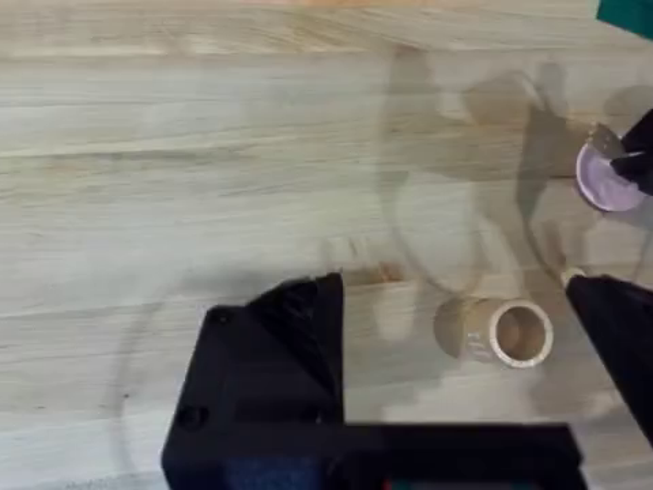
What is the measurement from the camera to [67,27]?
46.4cm

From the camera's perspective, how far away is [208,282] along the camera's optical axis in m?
0.443

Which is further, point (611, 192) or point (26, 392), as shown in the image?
point (611, 192)

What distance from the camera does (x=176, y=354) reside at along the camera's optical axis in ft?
1.414

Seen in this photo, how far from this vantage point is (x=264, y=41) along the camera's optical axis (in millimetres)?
481

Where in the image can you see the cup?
[498,332]

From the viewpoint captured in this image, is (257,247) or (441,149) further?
(441,149)

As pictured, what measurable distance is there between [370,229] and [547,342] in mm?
182

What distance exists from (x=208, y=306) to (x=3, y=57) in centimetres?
28.8

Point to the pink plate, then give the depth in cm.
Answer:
(610, 184), 49.0 cm

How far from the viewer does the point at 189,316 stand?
43.7 cm

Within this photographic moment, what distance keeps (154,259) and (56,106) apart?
0.163 m

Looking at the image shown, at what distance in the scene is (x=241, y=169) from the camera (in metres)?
0.461

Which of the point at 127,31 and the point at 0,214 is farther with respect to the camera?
the point at 127,31

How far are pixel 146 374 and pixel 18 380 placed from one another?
0.100m

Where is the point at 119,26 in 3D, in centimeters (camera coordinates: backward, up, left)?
(-46.9, 20.2, 19.2)

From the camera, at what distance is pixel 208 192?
45.5 cm

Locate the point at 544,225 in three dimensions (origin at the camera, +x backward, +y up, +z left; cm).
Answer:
(-48.3, 1.9, -21.6)

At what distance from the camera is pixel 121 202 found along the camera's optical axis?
445mm
